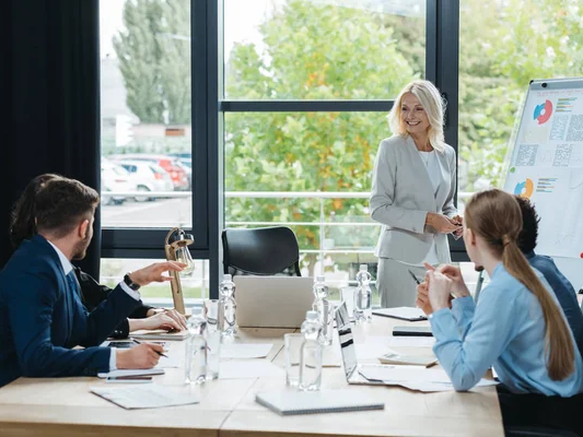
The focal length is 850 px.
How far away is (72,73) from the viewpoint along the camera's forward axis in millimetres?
4747

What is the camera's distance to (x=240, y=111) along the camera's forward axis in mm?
4923

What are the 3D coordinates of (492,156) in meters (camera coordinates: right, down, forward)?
(1.15, -0.35, 4.85)

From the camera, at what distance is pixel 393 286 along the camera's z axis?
156 inches

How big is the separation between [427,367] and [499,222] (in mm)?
456

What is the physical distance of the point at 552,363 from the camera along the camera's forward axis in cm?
211

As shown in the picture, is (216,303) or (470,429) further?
(216,303)

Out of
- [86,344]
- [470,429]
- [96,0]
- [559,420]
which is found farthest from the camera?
[96,0]

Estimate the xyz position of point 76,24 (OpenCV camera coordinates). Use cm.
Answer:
(-119, -107, 472)

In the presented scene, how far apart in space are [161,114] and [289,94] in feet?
2.47

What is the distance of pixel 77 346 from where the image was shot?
2.66 metres

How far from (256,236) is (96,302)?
48.1 inches

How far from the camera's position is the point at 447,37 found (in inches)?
183

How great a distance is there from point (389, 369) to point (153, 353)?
63cm

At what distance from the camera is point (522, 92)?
4.87 meters

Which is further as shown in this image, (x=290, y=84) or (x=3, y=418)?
(x=290, y=84)

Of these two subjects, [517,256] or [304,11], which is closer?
[517,256]

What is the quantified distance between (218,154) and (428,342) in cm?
245

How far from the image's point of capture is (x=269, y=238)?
4370 millimetres

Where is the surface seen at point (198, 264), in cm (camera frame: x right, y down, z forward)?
(-55, 27, 501)

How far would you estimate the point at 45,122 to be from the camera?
4.78 metres

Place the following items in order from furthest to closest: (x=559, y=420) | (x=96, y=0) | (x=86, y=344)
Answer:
(x=96, y=0)
(x=86, y=344)
(x=559, y=420)

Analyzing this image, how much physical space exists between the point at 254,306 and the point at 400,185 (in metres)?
1.32
